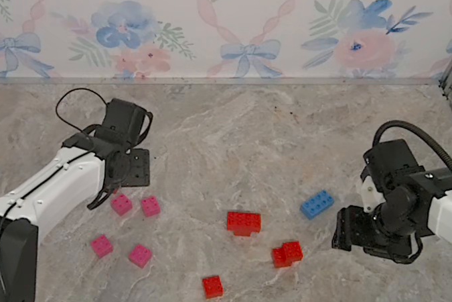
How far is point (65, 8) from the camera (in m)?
1.111
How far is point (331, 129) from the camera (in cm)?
114.1
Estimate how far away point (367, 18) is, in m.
1.135
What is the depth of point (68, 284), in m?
0.909
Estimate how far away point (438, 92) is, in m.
1.227
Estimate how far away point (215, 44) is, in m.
1.187
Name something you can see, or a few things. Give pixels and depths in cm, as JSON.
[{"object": "red 2x4 lego brick", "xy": [239, 223], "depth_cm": 95.1}, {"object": "blue 2x4 lego brick", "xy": [317, 205], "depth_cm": 99.3}]
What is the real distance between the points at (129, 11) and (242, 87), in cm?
33.0
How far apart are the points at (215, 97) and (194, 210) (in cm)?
31.5
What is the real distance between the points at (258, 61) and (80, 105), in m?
0.447
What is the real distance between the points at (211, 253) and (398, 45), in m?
0.677
